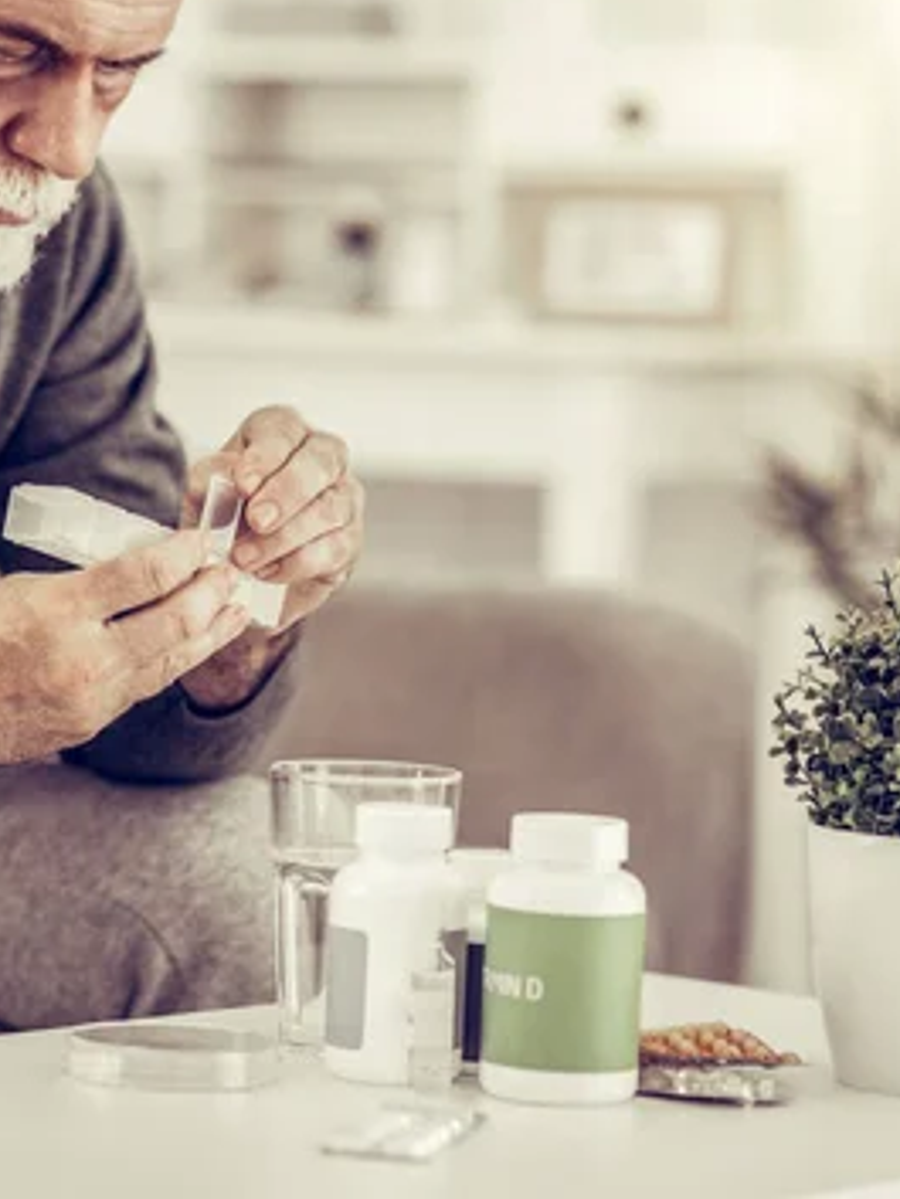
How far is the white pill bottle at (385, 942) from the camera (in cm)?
182.3
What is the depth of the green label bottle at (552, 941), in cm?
179.7
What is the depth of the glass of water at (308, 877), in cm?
187.8
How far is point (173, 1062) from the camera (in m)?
1.816
